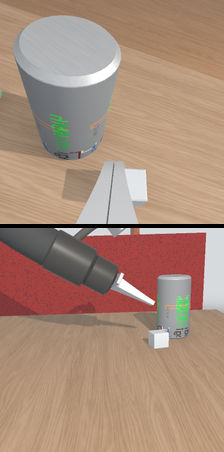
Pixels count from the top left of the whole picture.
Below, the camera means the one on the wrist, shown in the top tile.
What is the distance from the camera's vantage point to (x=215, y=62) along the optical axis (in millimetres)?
1822

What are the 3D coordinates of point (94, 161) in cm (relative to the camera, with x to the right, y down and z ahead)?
(-1.8, 5.2, 21.3)

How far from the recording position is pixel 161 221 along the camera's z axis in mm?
188

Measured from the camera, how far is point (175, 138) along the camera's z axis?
0.797 feet

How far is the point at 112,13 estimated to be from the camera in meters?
1.998

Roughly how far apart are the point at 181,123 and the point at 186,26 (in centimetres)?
219.2

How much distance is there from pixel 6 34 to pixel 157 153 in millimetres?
268

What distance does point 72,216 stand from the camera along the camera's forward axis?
0.598 ft

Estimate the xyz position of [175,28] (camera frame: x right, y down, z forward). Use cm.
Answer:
(67.7, -88.9, 204.9)

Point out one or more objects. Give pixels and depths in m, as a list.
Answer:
- can [68, 81]: 0.112 m
- block [137, 186]: 0.176 m

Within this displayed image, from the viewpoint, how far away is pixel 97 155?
8.55 inches

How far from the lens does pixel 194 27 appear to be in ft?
6.963

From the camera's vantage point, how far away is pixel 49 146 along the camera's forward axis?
0.192m

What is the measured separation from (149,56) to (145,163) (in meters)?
0.186

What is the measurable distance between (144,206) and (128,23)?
200.2 cm
